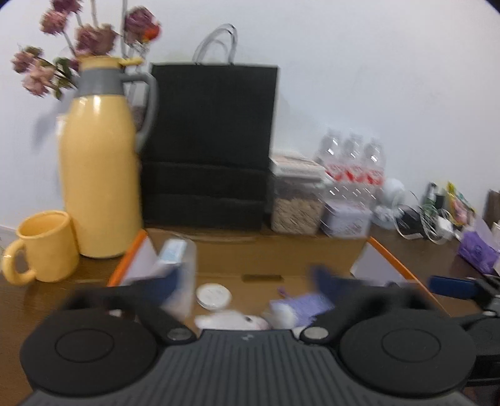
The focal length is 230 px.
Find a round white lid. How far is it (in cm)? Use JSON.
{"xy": [213, 296], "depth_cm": 26.9}
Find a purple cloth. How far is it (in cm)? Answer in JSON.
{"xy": [300, 304], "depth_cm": 26.3}
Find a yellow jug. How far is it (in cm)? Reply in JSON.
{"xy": [96, 174], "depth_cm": 27.9}
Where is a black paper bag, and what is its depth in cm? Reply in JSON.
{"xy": [209, 140], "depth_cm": 41.9}
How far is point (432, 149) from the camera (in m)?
0.554
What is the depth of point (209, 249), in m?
0.300
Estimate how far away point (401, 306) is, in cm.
6.9
